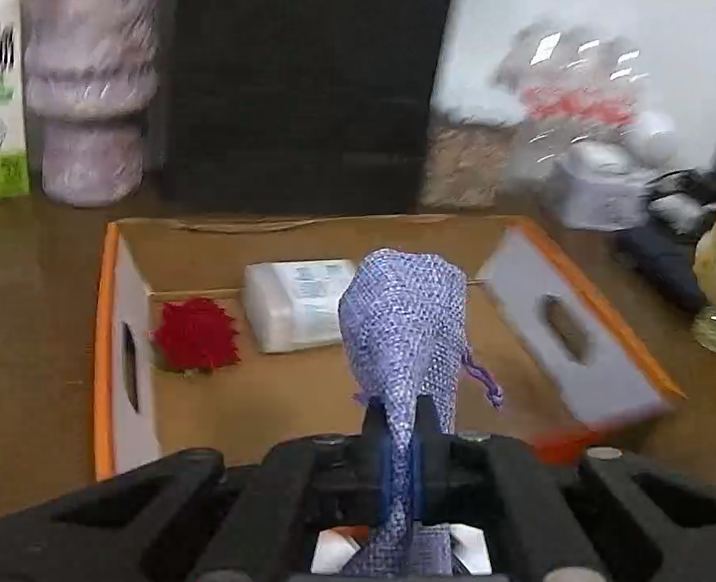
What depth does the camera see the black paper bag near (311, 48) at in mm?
Roughly 507 millimetres

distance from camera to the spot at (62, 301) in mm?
Roughly 429 millimetres

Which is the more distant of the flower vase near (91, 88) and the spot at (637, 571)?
The flower vase near (91, 88)

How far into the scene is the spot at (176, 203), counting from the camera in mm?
Roughly 561 millimetres

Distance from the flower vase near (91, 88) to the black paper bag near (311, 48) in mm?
Roughly 203 millimetres

